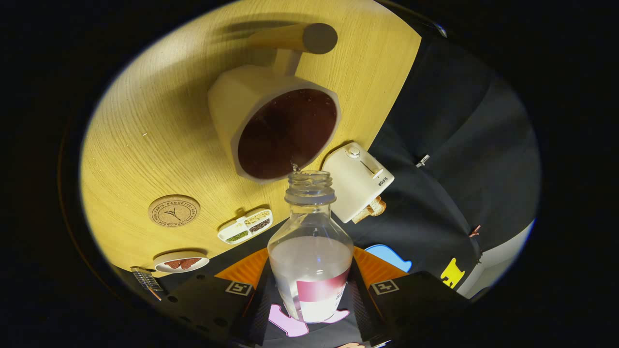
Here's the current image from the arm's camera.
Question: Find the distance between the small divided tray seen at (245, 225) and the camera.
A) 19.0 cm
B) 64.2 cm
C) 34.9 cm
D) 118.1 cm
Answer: C

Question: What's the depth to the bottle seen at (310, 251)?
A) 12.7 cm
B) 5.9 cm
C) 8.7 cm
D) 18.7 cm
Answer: C

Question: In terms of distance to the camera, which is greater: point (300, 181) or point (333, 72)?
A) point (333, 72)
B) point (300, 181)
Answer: A

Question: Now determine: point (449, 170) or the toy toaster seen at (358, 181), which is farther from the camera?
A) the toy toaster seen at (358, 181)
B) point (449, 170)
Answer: B

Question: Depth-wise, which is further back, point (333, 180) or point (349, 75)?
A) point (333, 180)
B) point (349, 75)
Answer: A

